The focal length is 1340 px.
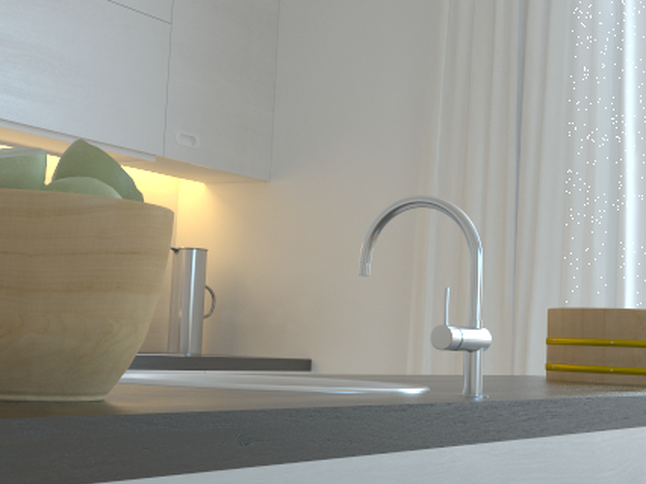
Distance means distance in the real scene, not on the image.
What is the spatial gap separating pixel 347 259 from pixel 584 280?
2.85 feet

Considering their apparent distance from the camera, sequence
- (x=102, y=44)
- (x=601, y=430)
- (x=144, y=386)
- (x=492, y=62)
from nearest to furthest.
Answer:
1. (x=144, y=386)
2. (x=601, y=430)
3. (x=102, y=44)
4. (x=492, y=62)

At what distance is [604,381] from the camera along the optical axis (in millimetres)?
2453

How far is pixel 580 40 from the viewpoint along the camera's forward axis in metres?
3.99

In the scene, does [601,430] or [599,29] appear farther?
[599,29]

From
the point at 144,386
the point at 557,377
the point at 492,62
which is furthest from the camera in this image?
the point at 492,62

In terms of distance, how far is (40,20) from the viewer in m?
3.64

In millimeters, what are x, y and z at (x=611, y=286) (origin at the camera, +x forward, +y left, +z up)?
(3915, -849, -131)

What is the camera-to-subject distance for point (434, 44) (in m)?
4.27

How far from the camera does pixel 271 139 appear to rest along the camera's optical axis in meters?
4.63

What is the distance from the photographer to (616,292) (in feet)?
12.7

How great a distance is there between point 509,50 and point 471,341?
2860 mm

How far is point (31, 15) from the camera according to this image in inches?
142

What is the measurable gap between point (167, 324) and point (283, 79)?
3.14 ft

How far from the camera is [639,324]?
2.43 meters

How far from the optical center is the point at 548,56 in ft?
13.2

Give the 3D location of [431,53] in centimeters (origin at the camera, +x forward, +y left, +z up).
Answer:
(428, -35, 61)

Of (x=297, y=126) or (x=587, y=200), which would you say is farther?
(x=297, y=126)

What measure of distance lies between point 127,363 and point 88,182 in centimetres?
13

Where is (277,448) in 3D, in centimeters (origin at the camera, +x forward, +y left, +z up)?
(97, 3, -15)

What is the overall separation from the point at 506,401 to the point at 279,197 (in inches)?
130

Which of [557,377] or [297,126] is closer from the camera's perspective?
[557,377]

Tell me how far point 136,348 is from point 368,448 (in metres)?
0.22
